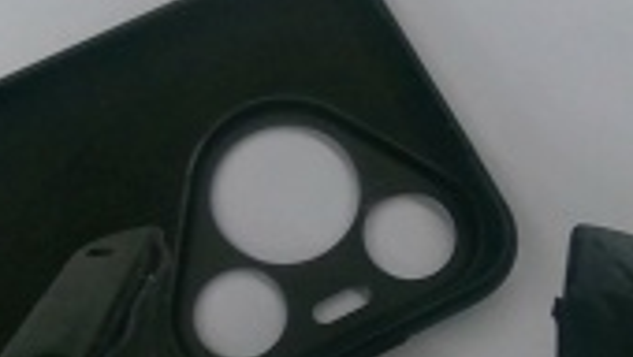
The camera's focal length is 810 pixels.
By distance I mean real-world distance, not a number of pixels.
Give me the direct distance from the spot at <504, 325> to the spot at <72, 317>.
9.5 cm
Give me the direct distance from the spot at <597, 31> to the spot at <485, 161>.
3.7 cm
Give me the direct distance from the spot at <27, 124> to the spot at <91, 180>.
1.8 cm
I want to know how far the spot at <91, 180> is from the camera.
15.5 cm
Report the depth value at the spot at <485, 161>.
15.9 cm
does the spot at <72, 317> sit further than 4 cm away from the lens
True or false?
true
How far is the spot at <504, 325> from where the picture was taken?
14.8 cm
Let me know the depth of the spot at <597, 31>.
16.8 cm
